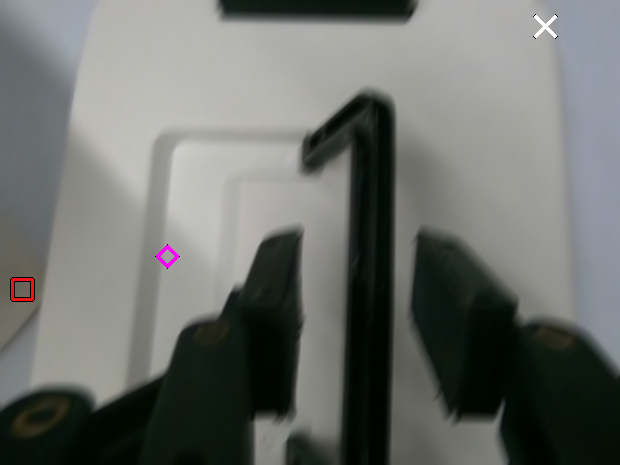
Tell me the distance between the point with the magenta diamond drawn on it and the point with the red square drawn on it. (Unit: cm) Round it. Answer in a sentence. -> The distance from the point with the magenta diamond drawn on it to the point with the red square drawn on it is 5 cm.
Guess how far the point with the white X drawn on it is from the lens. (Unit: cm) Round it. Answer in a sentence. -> The z-distance from the camera to the point with the white X drawn on it is 15 cm.
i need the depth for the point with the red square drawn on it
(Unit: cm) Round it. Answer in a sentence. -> The photo places the point with the red square drawn on it at a depth of 15 cm.
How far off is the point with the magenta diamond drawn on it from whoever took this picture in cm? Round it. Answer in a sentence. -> In this image, the depth of the point with the magenta diamond drawn on it is roughly 15 cm.
